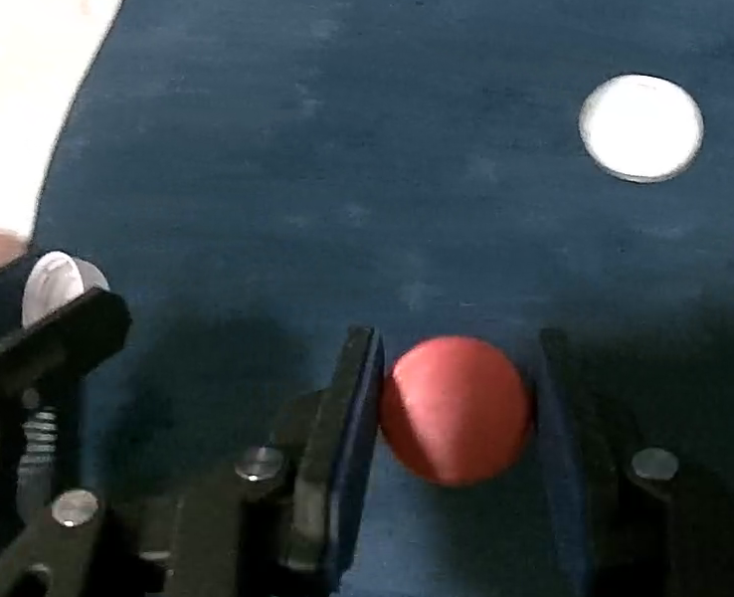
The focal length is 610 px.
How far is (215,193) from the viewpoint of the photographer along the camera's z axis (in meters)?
0.26

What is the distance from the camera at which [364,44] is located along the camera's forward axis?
0.24 metres

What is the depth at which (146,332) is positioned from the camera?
0.26 m

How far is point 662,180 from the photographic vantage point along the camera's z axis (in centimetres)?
17.5

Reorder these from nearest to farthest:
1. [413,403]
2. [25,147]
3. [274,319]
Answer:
[413,403] → [274,319] → [25,147]

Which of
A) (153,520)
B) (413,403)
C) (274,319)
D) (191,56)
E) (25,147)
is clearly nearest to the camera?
(153,520)

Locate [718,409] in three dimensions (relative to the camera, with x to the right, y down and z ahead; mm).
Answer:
(100, 35, 155)

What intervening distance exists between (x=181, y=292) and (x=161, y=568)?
0.617 ft

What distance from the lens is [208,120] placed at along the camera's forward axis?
0.27 metres

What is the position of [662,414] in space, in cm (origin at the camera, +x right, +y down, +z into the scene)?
(8.5, 3.6, 16.3)

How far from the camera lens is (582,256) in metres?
0.18

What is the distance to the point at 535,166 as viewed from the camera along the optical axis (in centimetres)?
19.5

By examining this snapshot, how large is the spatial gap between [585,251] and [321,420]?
0.393 ft

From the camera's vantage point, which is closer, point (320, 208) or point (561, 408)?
point (561, 408)

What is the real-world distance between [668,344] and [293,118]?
0.17 meters

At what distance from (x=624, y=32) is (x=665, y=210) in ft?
0.23

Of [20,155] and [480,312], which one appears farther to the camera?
[20,155]

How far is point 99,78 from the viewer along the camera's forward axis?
0.33 meters

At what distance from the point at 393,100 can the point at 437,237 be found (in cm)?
6.0

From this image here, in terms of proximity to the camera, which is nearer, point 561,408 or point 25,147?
point 561,408

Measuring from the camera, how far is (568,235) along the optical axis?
7.31 inches

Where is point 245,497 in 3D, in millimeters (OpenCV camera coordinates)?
(-17, 28, 81)

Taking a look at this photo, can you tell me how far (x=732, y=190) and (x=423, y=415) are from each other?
0.13 meters
